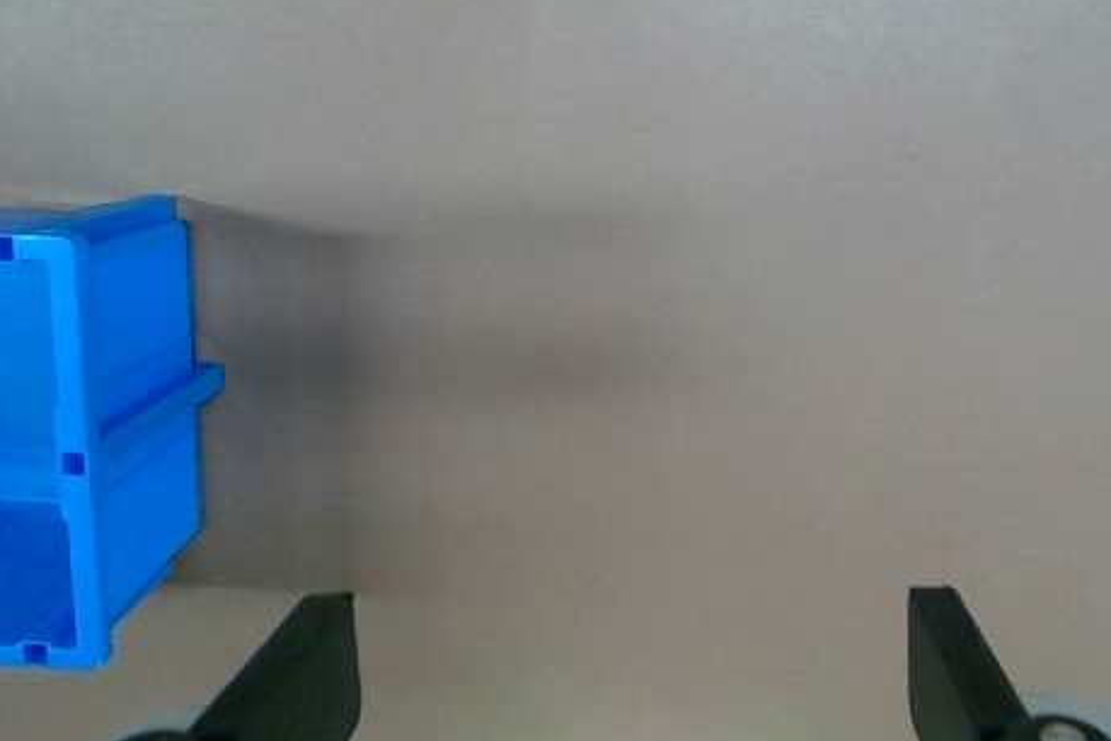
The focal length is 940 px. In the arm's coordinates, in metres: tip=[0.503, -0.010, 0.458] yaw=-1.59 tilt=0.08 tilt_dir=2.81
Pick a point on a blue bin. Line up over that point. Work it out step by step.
Blue bin: at (64, 386)
Where the gripper would land: (689, 220)
Offset right in the image ≈ -0.322 m
Offset up in the image ≈ -0.061 m
Image right, in the arm's axes = (cos(yaw), sin(yaw)) = (cos(-1.59), sin(-1.59)) = (-0.019, -1.000)
Image up, in the arm's axes = (-sin(yaw), cos(yaw)) = (1.000, -0.019)
Move = offset right × image right + offset up × image up = -0.322 × (-0.019, -1.000) + (-0.061) × (1.000, -0.019) = (-0.055, 0.323) m
Target = tip + move = (0.503, -0.010) + (-0.055, 0.323) = (0.448, 0.313) m
Distance to move = √((-0.055)² + 0.323²) = 0.328 m
Lined up to begin with (within 0.02 m)? 0.328 ≥ 0.02, so no
